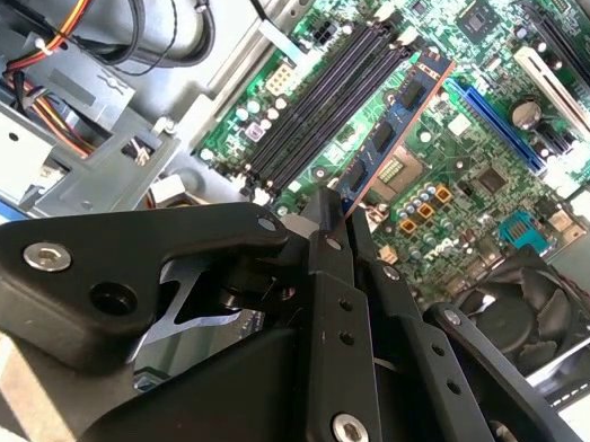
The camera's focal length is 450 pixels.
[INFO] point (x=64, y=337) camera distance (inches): 2.5
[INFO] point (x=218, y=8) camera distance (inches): 11.7
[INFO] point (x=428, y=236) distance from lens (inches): 14.2
